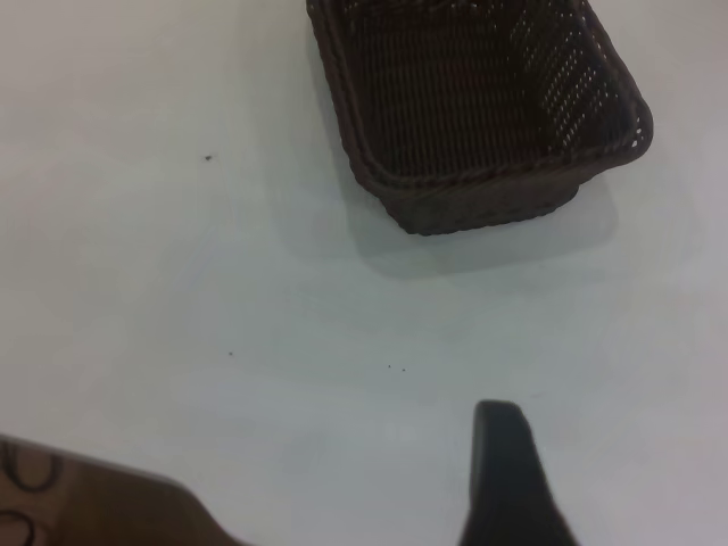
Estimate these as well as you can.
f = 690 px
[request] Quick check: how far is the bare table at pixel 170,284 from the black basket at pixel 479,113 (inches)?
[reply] Roughly 11.1in in a straight line.
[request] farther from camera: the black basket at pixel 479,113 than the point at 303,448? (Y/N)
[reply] Y.
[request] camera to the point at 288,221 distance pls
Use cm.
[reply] Estimated at 53.9cm.
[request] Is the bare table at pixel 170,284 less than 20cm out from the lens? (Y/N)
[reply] N.
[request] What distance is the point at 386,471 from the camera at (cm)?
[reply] Close to 43.8cm.
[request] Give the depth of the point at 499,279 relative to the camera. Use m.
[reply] I'd say 0.514m.
